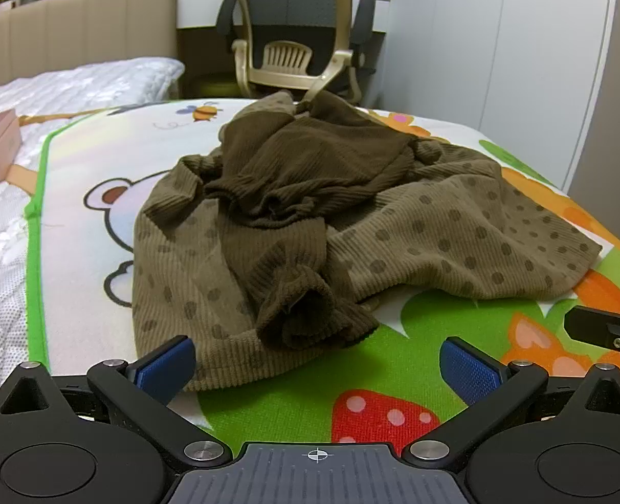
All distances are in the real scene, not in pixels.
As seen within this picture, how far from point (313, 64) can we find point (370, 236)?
1253 millimetres

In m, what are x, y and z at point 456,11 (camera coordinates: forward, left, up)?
(1.036, -0.486, 0.806)

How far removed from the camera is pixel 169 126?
0.502m

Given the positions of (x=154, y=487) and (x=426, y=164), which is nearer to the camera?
(x=154, y=487)

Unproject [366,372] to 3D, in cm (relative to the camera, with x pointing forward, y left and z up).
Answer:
(20.7, -3.1, -6.8)

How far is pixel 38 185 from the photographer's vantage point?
14.10 inches

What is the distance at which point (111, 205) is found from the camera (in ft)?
1.055

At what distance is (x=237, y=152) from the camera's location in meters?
0.329

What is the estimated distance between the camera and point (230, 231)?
0.865 ft

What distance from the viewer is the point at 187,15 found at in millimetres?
1285

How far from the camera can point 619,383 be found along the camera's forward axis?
0.067 meters

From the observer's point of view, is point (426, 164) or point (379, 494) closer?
point (379, 494)

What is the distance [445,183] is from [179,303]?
0.213 m

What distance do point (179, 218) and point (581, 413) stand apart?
0.925 ft

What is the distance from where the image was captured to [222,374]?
0.581 feet

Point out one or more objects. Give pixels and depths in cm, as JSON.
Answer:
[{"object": "colourful cartoon-print mat", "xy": [264, 400], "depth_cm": 18.7}, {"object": "brown polka-dot corduroy garment", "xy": [315, 226], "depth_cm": 23.8}]

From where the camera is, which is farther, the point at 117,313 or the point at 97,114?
the point at 97,114

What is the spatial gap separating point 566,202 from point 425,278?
0.309m
